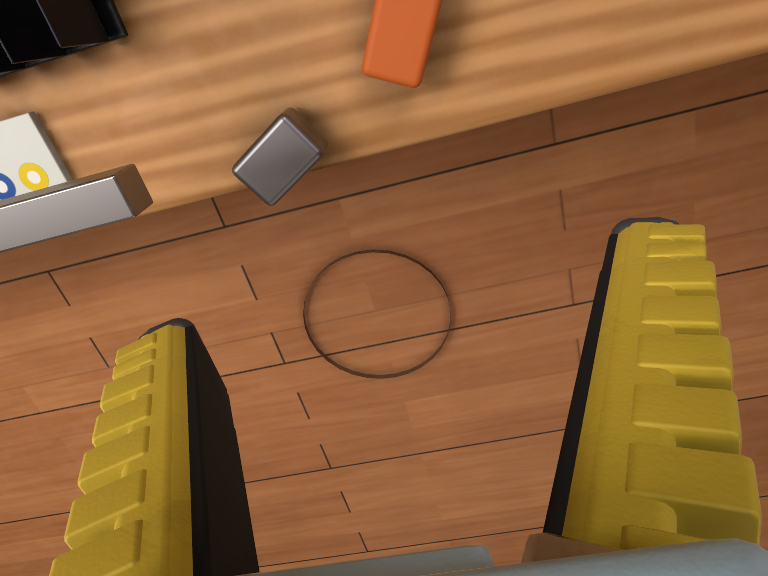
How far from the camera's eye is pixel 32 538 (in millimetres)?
2142

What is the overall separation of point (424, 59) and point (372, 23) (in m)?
0.06

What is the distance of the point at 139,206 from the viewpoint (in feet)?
1.16

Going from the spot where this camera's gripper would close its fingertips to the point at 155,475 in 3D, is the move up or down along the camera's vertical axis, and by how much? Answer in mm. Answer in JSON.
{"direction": "down", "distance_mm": 23}

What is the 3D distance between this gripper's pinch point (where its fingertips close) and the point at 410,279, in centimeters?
137.2

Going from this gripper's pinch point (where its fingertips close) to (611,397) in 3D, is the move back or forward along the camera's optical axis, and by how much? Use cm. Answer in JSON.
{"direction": "back", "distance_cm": 6.5}

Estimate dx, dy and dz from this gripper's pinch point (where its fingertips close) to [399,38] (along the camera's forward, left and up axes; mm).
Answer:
(348, -10, 240)

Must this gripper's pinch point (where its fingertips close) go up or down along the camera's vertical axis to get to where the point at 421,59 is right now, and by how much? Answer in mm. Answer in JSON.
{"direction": "up", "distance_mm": 224}

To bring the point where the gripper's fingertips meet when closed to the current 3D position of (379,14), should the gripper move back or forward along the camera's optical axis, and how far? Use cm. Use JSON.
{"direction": "forward", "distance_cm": 33.9}

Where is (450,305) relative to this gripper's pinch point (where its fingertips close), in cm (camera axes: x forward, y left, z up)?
(140.6, -19.2, -4.4)

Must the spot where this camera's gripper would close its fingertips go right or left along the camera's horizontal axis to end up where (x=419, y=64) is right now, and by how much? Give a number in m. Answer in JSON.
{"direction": "right", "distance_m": 0.029}

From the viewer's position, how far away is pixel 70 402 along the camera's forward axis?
178.2 cm

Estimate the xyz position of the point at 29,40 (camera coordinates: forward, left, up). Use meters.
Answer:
(0.495, 0.335, 0.234)

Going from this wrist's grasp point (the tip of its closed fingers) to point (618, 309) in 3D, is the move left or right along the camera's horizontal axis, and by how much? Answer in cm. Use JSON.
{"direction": "right", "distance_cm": 3.8}

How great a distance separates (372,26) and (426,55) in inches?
2.23

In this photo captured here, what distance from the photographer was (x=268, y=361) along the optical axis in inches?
65.70

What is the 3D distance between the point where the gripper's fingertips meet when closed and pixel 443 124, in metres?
0.47

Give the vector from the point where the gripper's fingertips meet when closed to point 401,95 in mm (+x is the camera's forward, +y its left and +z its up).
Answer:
(419, -14, 213)

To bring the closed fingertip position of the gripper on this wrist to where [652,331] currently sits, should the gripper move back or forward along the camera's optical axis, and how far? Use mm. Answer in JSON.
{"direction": "back", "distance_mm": 54}

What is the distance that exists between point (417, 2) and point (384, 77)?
0.07 meters
